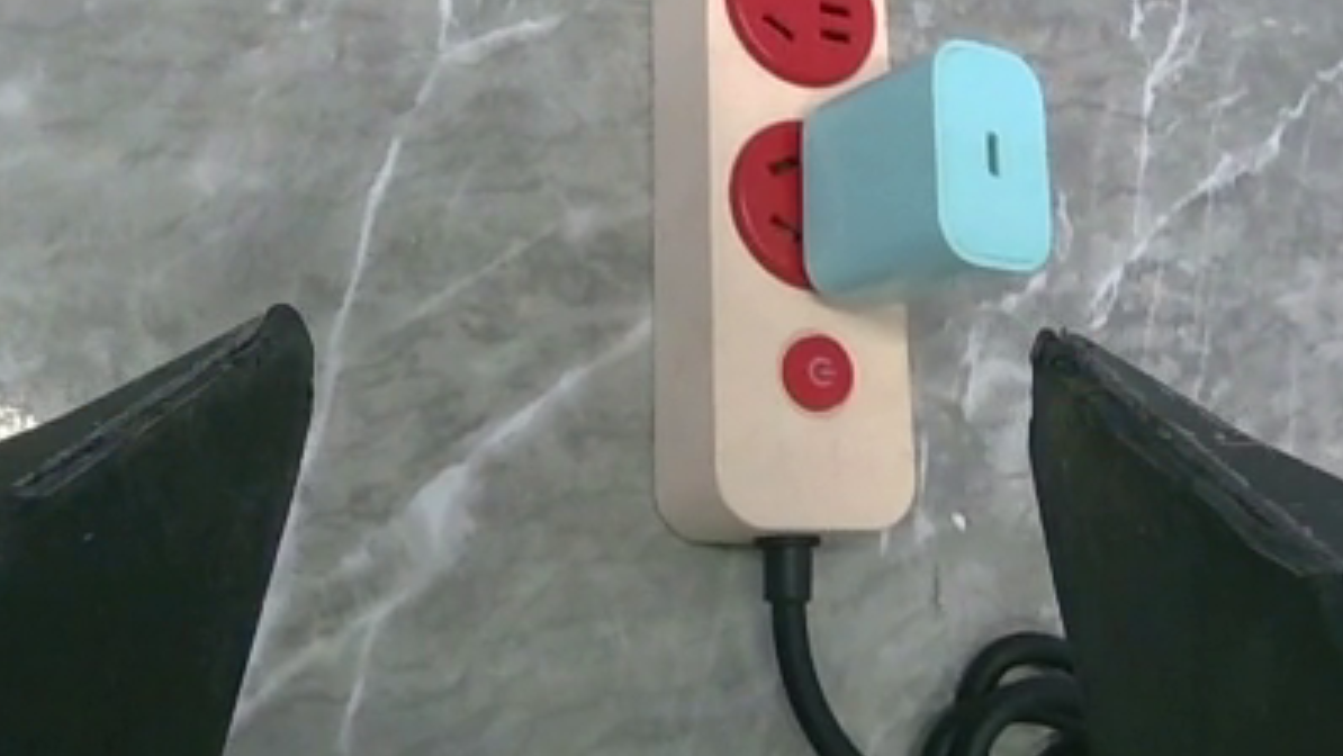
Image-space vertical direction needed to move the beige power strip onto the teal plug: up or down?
down

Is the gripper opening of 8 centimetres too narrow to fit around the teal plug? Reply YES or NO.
NO.

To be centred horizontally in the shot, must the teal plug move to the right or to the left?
left

